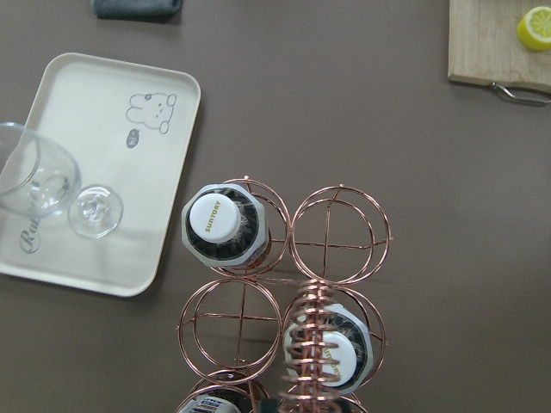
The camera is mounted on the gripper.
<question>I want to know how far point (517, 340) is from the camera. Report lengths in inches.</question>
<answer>19.9 in</answer>
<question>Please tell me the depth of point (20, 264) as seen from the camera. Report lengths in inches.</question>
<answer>19.9 in</answer>
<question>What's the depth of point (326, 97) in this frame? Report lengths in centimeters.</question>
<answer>57.2 cm</answer>
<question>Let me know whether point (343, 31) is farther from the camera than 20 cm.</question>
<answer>yes</answer>
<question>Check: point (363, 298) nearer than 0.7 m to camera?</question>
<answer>yes</answer>
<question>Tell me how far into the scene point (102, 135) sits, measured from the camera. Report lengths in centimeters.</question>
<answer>54.8 cm</answer>
